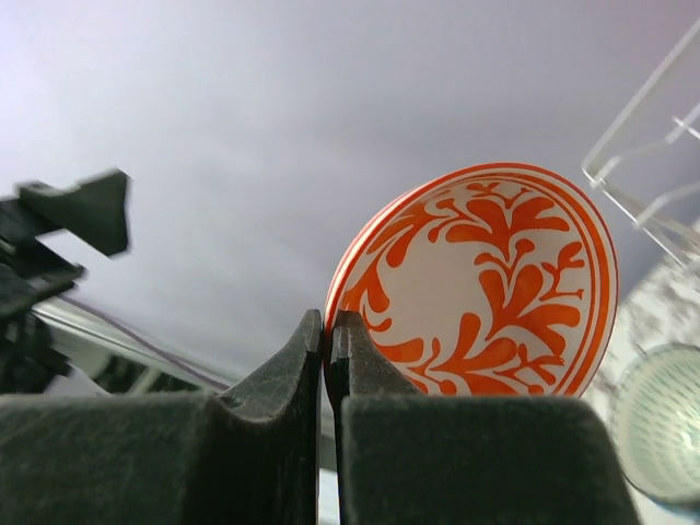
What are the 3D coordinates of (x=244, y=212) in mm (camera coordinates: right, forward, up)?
(-150, 601, 72)

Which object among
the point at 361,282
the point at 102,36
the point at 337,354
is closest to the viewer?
the point at 337,354

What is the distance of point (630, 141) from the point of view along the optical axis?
0.466 metres

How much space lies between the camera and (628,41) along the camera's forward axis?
0.421 meters

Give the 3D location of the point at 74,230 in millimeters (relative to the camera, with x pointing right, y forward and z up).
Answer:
(-227, 349, 28)

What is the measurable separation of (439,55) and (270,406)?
471mm

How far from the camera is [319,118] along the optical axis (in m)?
0.515

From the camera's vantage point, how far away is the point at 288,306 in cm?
67.0

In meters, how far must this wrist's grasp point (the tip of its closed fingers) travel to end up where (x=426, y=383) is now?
0.054

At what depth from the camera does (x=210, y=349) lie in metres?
0.750

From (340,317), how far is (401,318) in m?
0.043

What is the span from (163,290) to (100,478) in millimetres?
734

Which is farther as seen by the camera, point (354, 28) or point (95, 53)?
point (95, 53)

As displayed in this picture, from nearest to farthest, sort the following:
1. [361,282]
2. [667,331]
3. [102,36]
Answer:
[361,282]
[667,331]
[102,36]

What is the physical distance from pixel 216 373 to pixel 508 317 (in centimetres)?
70.2

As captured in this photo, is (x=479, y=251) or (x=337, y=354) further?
(x=479, y=251)

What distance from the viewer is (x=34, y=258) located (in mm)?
331

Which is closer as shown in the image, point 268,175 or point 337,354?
point 337,354

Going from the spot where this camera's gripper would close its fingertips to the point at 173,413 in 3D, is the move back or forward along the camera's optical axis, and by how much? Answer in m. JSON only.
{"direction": "back", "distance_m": 0.116}

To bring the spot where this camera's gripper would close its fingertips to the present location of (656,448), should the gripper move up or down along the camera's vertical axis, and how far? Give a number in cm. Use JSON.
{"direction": "down", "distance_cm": 13.4}

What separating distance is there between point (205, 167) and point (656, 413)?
56.6cm

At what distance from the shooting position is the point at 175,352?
773mm

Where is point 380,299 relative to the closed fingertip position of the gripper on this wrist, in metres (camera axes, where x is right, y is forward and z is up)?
(0.017, 0.013, 0.005)

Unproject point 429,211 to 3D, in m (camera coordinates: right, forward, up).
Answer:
(0.028, 0.159, 0.019)

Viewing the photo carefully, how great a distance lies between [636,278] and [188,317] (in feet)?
2.181

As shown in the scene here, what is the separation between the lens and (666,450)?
0.348m

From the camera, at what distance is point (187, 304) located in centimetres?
70.9
